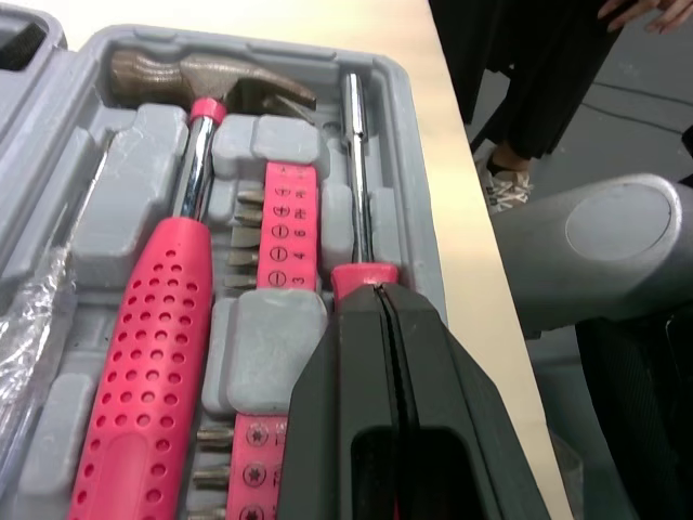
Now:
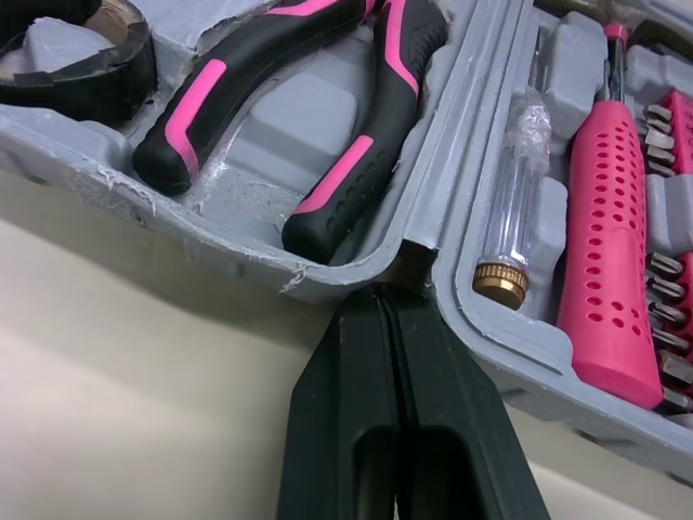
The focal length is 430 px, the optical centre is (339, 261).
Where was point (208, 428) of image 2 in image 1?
out of view
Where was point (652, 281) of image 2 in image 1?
[190, 477]
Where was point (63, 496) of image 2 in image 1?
out of view
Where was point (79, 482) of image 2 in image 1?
out of view
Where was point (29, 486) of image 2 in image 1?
out of view
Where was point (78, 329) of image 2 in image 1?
out of view
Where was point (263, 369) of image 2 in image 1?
out of view
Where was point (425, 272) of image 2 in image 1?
out of view
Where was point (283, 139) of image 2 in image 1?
out of view
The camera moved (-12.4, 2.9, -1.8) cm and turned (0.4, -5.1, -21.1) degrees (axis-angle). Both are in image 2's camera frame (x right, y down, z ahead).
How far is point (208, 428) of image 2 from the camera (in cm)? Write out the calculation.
In image 1: out of view, so can't triangulate
Estimated depth ~ 9.4 cm
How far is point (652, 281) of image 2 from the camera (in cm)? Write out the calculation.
In image 1: (190, 477)
Lens distortion: too large to triangulate
Estimated depth ~ 11.4 cm
